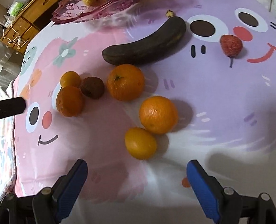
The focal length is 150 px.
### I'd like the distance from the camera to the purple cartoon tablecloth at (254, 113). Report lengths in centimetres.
12.8 centimetres

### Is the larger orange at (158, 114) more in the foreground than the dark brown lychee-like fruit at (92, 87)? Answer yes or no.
yes

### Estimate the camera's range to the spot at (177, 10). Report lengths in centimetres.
20.1 centimetres

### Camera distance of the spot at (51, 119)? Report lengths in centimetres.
22.9 centimetres

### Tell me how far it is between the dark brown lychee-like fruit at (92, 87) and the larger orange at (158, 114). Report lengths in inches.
3.9 inches

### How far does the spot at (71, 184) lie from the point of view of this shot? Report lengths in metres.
0.081 metres

